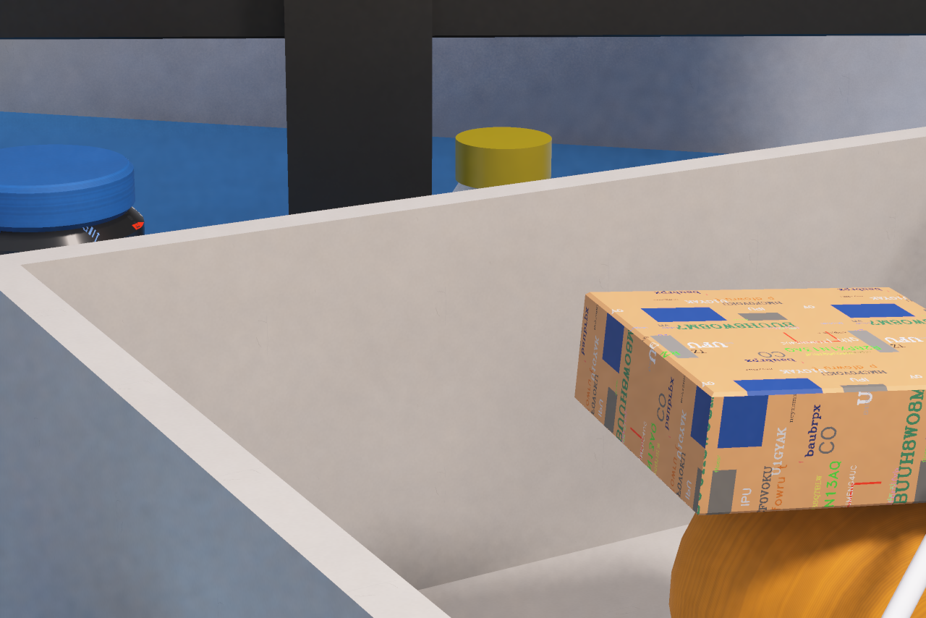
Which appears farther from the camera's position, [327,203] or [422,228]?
[327,203]

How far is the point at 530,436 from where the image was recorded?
1.970 feet

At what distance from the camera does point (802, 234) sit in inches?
24.87

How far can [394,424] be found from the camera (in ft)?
1.887

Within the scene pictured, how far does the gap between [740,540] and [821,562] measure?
0.069ft

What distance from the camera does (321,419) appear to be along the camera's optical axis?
562mm

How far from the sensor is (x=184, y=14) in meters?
0.771

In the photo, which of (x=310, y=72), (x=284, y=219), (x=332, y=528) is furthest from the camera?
(x=310, y=72)

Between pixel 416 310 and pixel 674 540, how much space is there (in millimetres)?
124

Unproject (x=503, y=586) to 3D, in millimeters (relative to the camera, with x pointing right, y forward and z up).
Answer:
(12, 598, -83)

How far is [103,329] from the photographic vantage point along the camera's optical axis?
1.712 feet

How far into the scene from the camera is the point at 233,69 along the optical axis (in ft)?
3.876

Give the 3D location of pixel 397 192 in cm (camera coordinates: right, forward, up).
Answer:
(-2.5, 77.0, 4.5)

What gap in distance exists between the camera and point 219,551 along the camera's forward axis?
14.94 inches

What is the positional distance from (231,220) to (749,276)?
421 mm

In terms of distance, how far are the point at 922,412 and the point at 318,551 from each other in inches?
6.34

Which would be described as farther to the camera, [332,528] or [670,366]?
[670,366]
